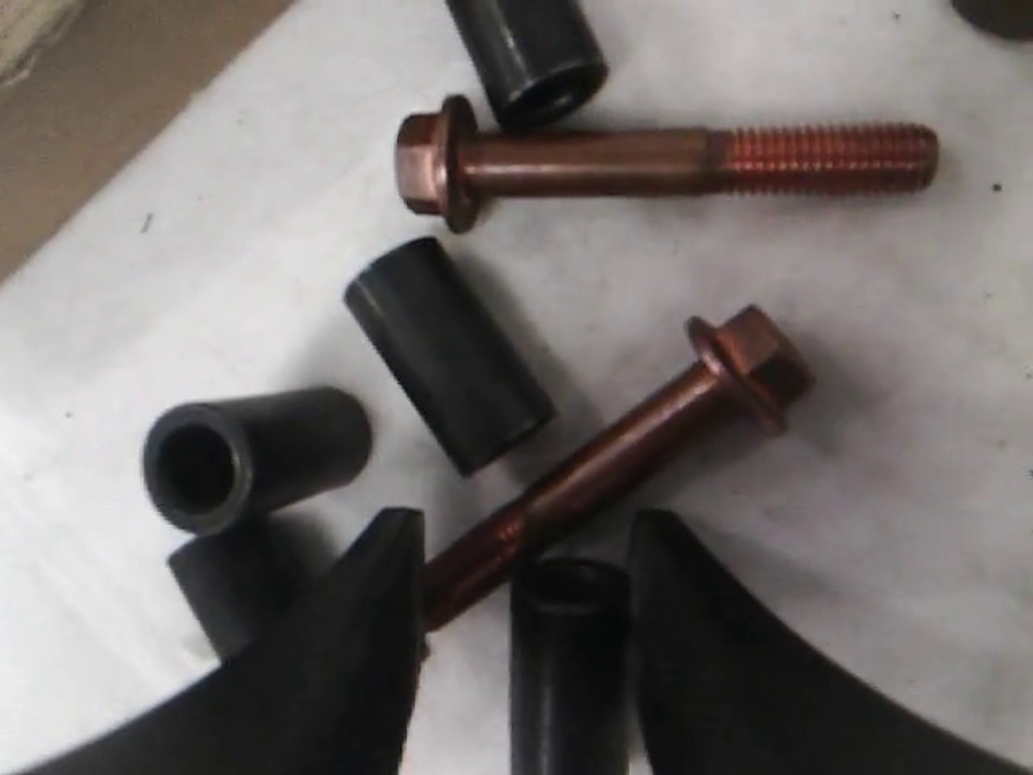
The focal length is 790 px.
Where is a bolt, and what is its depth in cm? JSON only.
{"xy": [614, 454], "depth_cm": 11.1}
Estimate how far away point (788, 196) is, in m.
0.111
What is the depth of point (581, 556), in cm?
12.0
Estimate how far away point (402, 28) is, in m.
0.125
